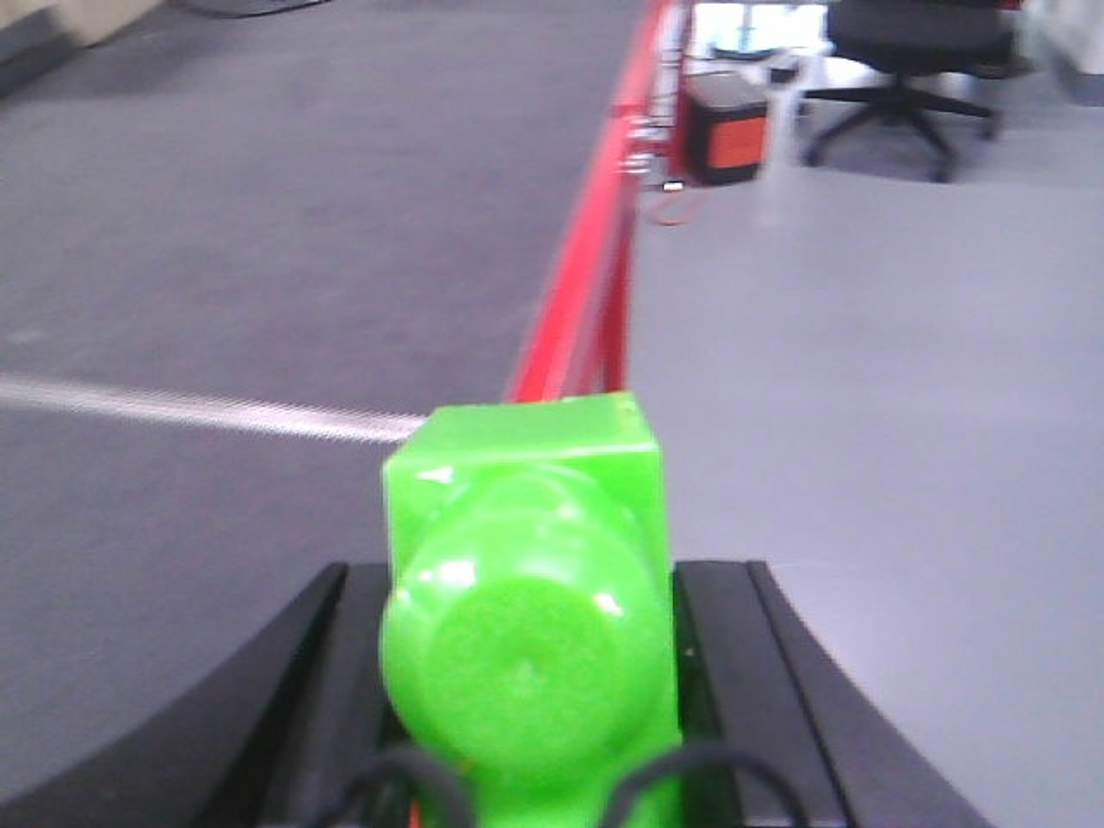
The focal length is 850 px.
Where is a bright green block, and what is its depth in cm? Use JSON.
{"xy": [526, 639], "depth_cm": 8.7}
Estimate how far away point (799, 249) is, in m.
2.317
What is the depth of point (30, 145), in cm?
112.5
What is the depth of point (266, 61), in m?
1.365
